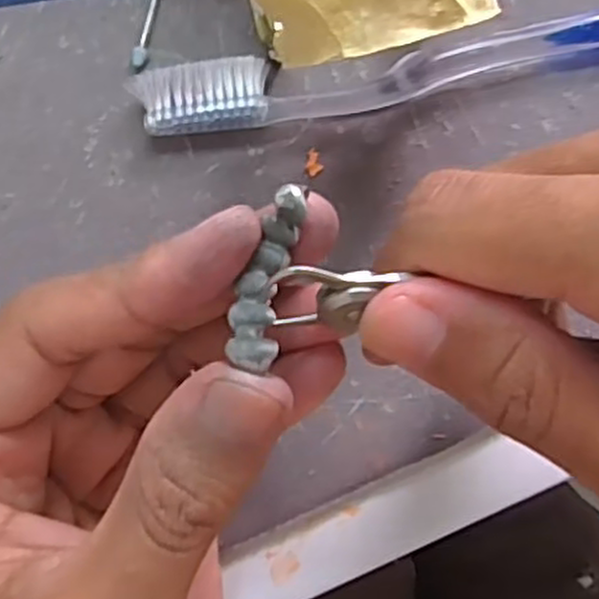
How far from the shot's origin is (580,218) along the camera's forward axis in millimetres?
106

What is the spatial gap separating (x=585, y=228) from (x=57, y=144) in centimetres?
16.4

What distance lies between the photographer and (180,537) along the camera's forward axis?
12.9 cm

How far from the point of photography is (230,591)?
7.94 inches

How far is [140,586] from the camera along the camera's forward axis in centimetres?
13.0

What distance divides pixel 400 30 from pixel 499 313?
66mm

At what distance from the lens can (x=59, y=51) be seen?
22.5 centimetres

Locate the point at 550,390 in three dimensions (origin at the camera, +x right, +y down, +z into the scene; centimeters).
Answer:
(3.8, 1.3, 11.7)

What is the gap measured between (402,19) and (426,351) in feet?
0.231

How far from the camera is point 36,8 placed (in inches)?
8.96

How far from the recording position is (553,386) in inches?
4.60

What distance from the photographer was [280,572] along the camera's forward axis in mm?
202

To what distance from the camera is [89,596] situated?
130 millimetres

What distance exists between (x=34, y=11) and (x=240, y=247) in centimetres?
14.8

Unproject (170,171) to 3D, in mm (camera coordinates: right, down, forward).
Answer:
(-38, -38, 218)

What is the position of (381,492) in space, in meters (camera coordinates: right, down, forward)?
(0.021, 0.049, 0.204)
